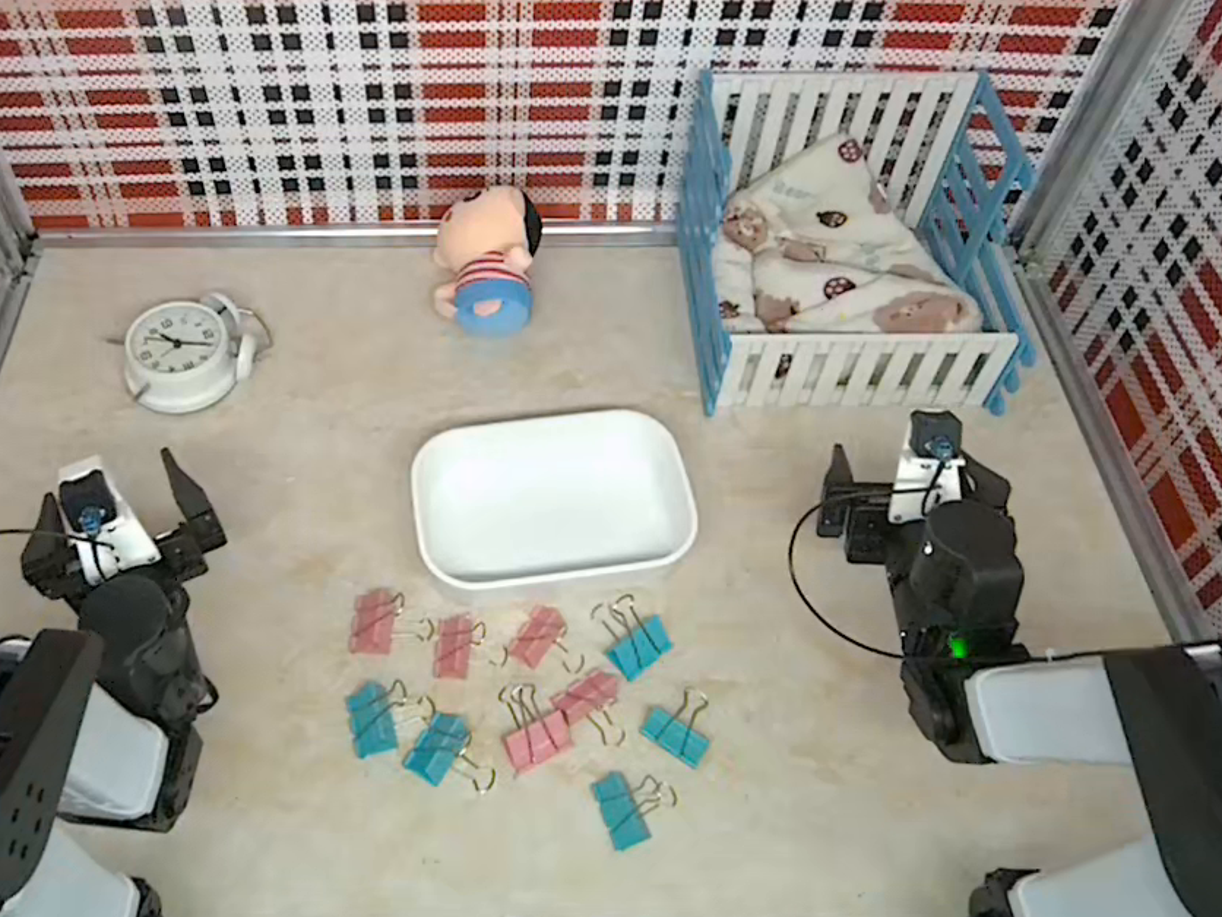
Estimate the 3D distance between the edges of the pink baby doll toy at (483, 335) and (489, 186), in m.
0.167
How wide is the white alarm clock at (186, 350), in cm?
14.3
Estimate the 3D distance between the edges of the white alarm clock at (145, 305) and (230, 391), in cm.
12.6
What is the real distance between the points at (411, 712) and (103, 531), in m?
0.308
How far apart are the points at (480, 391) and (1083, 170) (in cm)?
69.6
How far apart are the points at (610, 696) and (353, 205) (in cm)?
65.6
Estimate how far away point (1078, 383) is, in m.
1.161
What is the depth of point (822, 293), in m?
1.100
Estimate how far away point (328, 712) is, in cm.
88.6
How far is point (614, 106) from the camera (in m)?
1.172
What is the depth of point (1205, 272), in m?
0.988
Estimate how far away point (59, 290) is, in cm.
120.2
